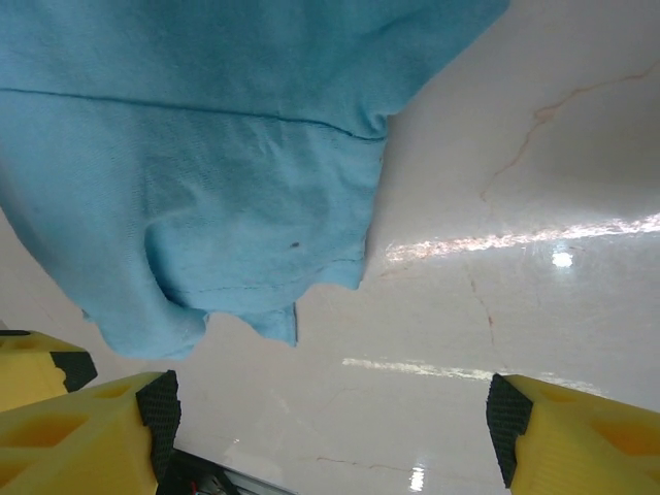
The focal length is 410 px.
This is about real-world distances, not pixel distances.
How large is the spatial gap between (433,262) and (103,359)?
40.8 cm

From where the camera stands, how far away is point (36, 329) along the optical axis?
508 mm

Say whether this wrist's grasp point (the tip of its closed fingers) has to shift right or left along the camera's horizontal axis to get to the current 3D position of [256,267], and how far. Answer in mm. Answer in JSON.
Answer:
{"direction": "left", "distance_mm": 27}

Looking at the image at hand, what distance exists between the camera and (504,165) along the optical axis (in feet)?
0.38

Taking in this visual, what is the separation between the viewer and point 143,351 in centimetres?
17.4

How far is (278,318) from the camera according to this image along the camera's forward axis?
0.671 feet

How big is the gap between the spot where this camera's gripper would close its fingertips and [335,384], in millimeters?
137

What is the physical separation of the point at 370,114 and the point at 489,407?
8.0cm

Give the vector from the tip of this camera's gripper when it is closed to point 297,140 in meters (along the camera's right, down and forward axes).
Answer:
(-0.010, -0.064, 0.022)

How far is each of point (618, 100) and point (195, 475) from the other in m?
0.52

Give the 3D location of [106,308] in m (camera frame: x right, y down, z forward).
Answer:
(-0.081, 0.022, 0.148)

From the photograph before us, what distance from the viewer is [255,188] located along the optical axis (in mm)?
121

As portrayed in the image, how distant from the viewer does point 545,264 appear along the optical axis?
0.415 ft

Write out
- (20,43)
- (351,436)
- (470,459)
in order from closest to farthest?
(20,43), (470,459), (351,436)

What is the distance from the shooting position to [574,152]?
0.11 metres

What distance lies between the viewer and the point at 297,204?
0.415 feet

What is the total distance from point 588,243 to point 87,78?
14.2cm

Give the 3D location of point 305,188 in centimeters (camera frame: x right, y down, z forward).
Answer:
(-0.7, -1.8, 12.4)

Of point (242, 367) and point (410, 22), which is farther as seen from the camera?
point (242, 367)

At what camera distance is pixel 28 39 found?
3.68 inches

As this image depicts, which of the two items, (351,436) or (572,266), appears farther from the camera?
(351,436)

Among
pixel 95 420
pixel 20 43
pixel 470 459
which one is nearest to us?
pixel 95 420

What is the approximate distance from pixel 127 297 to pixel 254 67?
90 mm

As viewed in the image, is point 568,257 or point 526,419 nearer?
point 526,419

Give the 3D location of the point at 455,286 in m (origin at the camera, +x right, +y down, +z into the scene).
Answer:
(0.047, 0.014, 0.148)

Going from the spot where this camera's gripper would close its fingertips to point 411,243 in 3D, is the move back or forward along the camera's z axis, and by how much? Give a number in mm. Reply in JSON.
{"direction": "forward", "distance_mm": 53}

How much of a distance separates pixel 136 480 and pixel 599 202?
0.420ft
